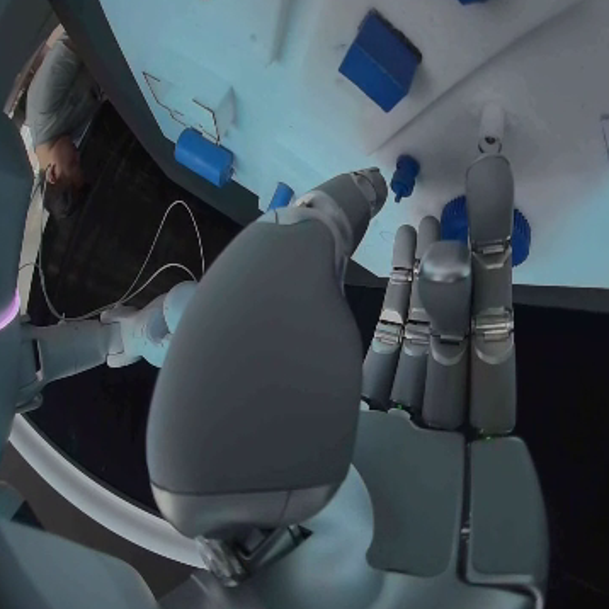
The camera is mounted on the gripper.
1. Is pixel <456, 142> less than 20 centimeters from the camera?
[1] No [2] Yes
[2]
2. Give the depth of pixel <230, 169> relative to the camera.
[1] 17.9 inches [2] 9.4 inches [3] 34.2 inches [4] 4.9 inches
[2]
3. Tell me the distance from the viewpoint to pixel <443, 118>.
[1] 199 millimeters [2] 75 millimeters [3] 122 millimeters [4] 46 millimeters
[2]
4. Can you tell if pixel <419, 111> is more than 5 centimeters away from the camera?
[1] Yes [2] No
[1]
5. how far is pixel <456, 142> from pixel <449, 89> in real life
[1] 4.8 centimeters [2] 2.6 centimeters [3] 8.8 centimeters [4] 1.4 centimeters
[2]
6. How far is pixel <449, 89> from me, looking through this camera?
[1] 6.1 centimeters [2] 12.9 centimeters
[1]
